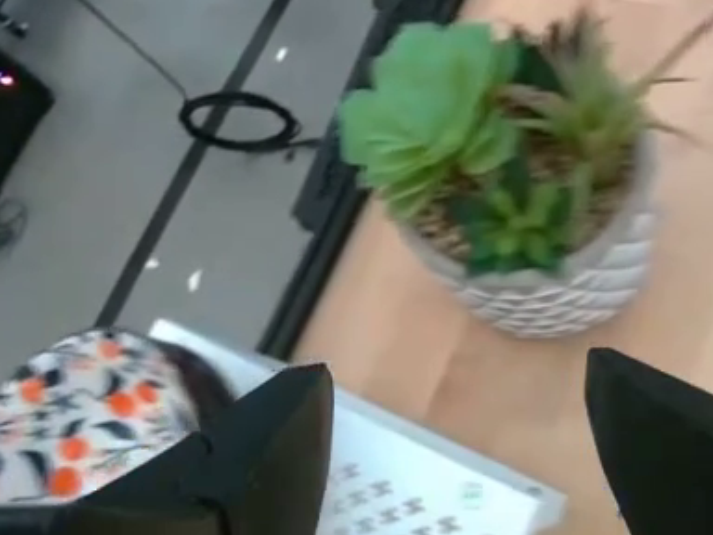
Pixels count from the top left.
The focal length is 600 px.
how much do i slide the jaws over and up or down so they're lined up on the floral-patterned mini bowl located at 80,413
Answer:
5.6 in left / 3.4 in down
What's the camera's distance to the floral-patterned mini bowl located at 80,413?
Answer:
9.7 in
